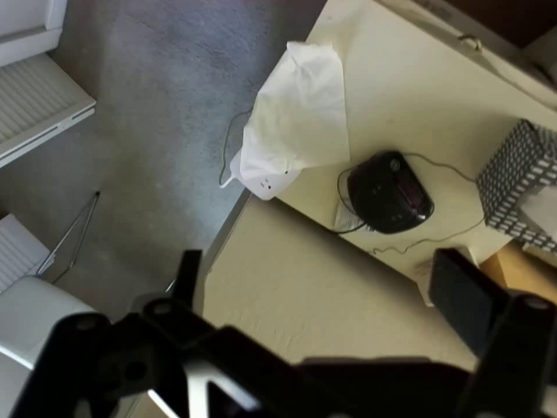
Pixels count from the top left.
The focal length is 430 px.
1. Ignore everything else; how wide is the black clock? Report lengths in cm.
10.9
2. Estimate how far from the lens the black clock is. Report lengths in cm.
65.5
